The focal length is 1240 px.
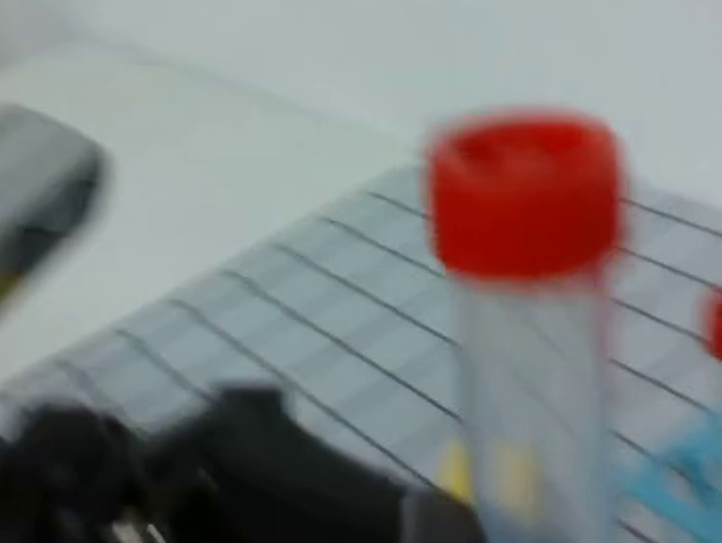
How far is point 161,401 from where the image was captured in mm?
672

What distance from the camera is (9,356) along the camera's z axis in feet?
2.440

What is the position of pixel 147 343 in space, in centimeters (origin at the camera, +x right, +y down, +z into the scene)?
(-12.5, 4.3, 72.6)

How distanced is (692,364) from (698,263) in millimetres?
91

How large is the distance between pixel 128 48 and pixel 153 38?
0.127 feet

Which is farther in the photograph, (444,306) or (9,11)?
(9,11)

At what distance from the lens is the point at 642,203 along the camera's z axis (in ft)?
2.472

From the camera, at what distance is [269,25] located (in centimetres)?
101.2

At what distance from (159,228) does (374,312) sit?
0.216m

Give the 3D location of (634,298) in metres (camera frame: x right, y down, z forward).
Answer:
(0.143, 0.014, 0.672)

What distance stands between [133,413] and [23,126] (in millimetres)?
444

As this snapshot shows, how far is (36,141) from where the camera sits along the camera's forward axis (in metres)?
0.239

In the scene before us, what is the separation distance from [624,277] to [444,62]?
0.235 meters

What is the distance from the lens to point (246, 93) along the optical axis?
104.8 centimetres

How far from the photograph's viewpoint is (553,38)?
0.762 meters

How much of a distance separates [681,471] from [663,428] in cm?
9.5

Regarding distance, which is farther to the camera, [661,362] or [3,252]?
[661,362]

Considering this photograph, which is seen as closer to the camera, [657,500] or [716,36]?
[657,500]

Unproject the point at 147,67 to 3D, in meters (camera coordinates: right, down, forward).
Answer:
(-0.199, -0.192, 1.150)

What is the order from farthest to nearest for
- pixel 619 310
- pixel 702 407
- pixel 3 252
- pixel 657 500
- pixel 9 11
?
pixel 9 11 > pixel 619 310 > pixel 702 407 > pixel 657 500 > pixel 3 252

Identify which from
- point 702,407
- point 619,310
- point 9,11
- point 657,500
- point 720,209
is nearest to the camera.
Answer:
point 657,500

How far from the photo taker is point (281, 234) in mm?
812

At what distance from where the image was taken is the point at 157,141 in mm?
993
